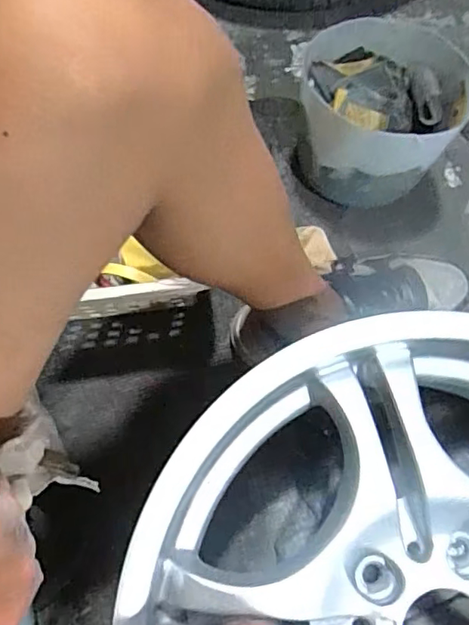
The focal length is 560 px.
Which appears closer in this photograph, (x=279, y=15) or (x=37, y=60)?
(x=37, y=60)

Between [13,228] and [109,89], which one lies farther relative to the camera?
[13,228]

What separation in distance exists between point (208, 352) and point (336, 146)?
10.33 inches

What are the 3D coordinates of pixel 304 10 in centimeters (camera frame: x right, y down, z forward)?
(9.3, -40.0, 75.0)

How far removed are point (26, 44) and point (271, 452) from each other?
0.489m

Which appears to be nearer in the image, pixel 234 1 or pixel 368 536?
pixel 368 536

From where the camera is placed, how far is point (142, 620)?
1.237 feet

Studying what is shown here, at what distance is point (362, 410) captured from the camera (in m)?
0.446

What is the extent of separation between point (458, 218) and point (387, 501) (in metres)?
0.393

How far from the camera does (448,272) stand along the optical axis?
61.5 centimetres

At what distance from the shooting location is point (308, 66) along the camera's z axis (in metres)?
0.600

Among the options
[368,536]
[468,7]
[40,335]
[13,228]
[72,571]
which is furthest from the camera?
[468,7]

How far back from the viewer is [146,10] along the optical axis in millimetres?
211

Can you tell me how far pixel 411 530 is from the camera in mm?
431

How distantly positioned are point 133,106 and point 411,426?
32.9cm

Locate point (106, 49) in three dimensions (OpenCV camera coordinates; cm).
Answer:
(-4.6, -9.4, 20.3)

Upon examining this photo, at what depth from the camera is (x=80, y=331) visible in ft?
2.152

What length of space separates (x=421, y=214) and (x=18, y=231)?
0.546 m

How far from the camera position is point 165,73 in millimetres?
221

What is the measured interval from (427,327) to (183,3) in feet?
0.935

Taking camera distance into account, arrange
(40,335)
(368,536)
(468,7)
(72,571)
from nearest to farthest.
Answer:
(40,335), (368,536), (72,571), (468,7)

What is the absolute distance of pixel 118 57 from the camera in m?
0.205

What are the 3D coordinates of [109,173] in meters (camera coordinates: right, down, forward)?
(-0.052, -0.057, 0.234)
